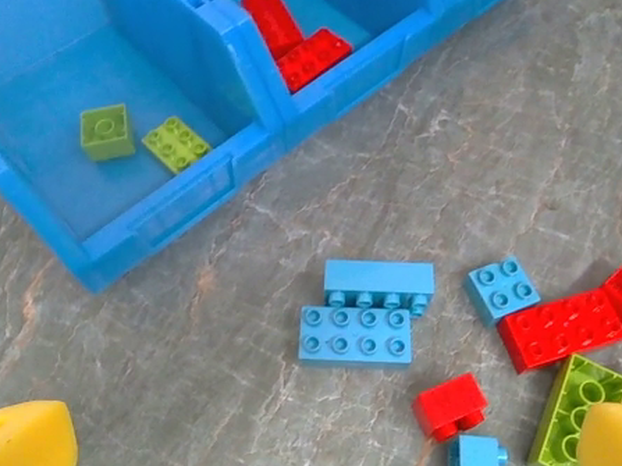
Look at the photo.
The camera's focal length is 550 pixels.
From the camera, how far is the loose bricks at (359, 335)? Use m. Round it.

0.32 m

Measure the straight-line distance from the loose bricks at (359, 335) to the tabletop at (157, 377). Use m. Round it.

0.12 m

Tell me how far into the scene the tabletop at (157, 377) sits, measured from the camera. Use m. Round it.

0.33 m

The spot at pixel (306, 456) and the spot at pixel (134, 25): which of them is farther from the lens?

the spot at pixel (134, 25)

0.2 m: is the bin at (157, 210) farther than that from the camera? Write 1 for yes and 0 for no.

1

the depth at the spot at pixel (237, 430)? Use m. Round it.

0.31 m

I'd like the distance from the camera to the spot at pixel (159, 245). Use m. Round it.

0.34 m

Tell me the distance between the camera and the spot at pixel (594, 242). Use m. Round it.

0.36 m

